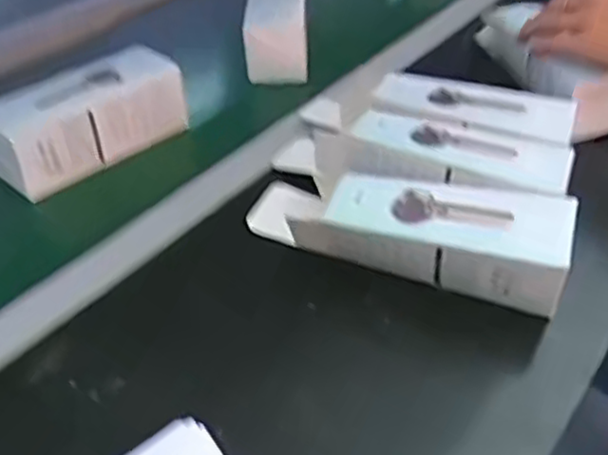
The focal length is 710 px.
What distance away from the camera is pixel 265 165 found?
2.015 feet

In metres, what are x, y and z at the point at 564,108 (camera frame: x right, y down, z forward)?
(0.209, -0.095, 0.566)

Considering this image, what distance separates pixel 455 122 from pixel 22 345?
347 millimetres

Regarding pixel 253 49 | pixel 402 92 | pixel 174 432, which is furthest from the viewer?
pixel 253 49

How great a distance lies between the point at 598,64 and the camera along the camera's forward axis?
59.9 cm

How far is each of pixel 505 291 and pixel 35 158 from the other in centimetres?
37.6

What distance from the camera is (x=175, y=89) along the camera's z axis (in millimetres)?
647

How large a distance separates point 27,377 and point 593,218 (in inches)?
19.16

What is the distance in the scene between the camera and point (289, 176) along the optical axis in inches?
23.04

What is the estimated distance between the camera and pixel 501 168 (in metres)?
0.500

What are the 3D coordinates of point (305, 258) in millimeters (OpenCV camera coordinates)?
(1, 23, 521)

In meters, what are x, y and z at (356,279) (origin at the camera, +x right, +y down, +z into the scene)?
(0.037, 0.037, 0.502)

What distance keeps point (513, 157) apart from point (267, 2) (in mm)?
349

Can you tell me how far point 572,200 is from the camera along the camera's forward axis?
18.15 inches

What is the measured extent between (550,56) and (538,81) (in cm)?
4.7

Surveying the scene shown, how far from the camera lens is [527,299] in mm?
471

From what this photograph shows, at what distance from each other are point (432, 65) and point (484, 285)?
15.85 inches

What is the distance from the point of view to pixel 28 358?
1.445ft

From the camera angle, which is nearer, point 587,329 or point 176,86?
point 587,329

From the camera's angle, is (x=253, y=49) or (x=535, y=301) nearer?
(x=535, y=301)

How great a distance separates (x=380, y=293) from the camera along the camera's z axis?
49.5cm

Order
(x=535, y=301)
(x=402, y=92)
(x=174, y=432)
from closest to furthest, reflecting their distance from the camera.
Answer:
(x=174, y=432), (x=535, y=301), (x=402, y=92)

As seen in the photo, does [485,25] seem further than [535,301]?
Yes
